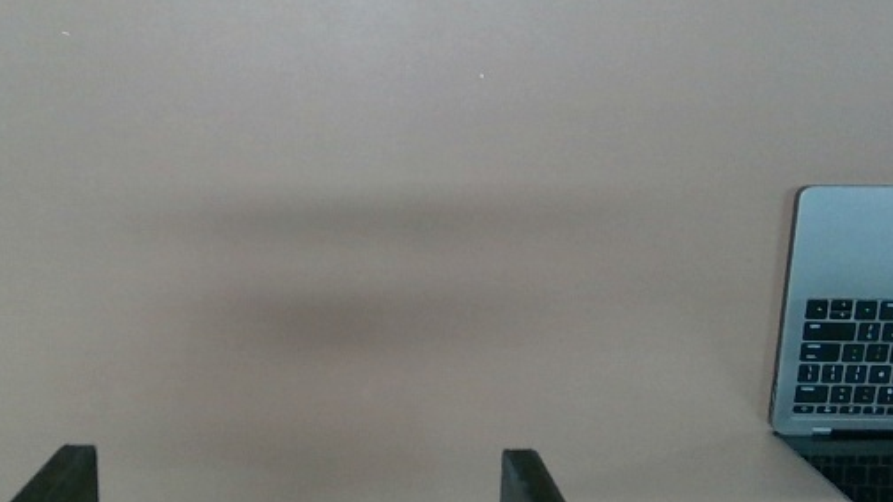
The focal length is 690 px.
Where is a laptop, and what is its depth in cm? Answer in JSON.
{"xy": [838, 407], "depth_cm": 56.5}
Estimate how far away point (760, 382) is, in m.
0.57
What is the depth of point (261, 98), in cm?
54.3
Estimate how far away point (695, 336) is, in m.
0.56
